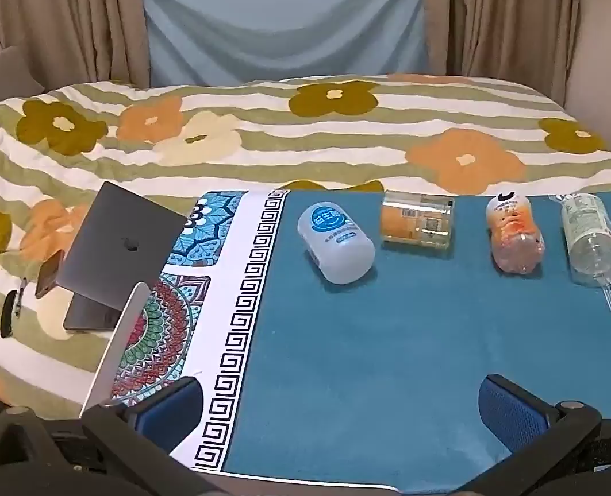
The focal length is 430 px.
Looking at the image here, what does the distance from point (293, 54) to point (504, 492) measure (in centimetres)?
179.5

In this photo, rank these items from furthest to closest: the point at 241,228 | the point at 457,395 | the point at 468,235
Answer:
the point at 241,228
the point at 468,235
the point at 457,395

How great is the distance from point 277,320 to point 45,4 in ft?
5.494

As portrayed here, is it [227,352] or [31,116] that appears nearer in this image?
[227,352]

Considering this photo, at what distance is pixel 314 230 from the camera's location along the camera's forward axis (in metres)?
0.452

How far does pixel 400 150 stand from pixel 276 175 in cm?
31.4

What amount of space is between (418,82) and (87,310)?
117.9cm

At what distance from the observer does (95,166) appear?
1115mm

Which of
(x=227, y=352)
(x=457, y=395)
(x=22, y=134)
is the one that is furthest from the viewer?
(x=22, y=134)

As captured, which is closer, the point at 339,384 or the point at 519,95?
the point at 339,384

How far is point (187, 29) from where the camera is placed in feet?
5.113

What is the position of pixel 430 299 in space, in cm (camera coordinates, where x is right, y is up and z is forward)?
(13.1, -5.3, 43.5)

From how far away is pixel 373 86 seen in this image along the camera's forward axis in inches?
50.53

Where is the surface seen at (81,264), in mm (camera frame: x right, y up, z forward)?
(-391, -23, 676)

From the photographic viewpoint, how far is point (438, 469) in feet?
0.974

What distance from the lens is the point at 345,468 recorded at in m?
0.310

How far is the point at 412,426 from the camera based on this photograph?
0.331 meters

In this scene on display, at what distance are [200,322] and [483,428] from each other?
301mm

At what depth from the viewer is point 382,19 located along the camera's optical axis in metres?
1.528

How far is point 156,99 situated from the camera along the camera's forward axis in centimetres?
137.6

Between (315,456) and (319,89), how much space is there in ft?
3.893

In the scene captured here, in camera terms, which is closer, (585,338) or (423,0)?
(585,338)

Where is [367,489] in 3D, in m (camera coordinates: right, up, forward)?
(0.041, -0.169, 0.264)
